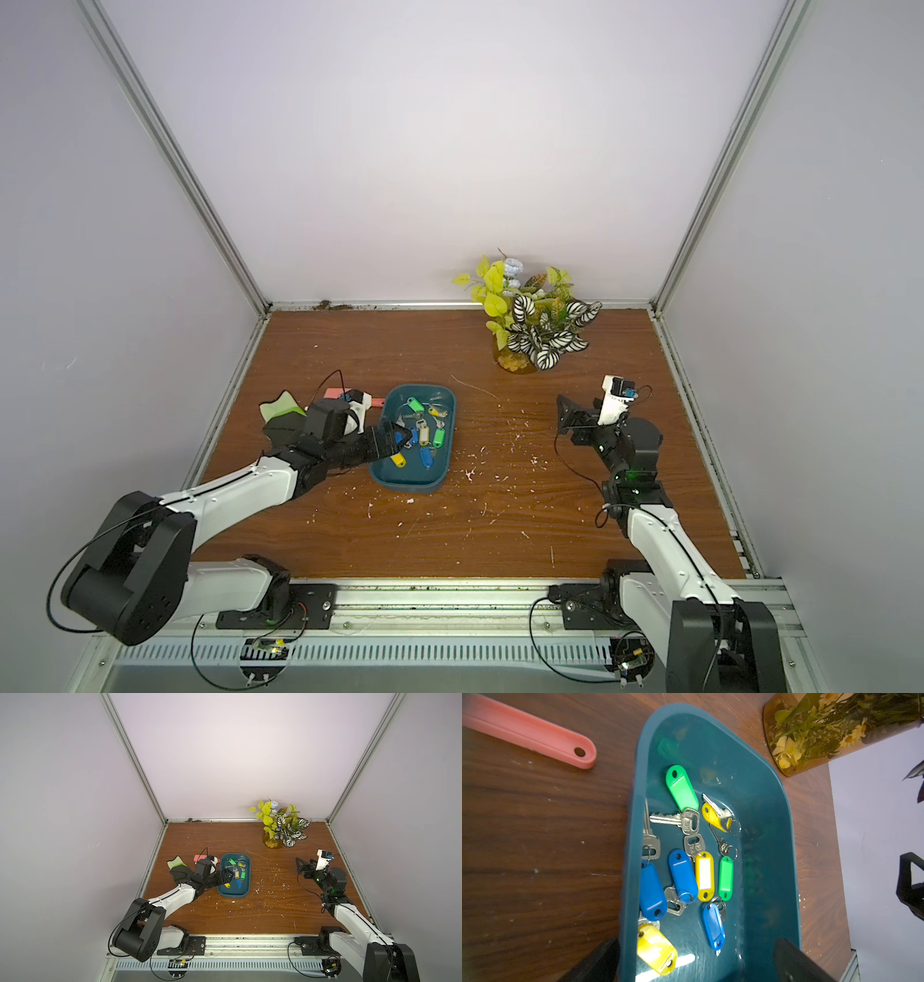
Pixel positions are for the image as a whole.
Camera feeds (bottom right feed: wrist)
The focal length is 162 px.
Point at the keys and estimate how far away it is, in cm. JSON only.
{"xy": [687, 873], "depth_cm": 15.6}
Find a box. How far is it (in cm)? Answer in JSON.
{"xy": [756, 805], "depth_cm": 18.8}
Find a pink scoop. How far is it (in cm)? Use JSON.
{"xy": [529, 730], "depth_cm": 10.0}
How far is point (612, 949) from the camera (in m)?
0.08
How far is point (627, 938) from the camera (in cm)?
6.6
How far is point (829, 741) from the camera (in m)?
0.26
